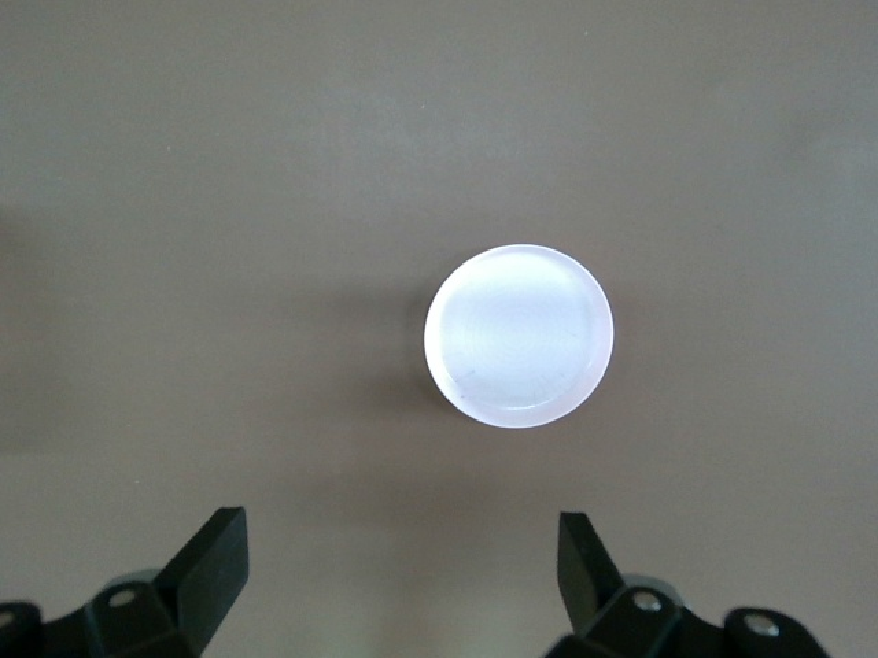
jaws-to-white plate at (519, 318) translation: 9.0 cm to the right; 3.0 cm up; 36.8 cm forward
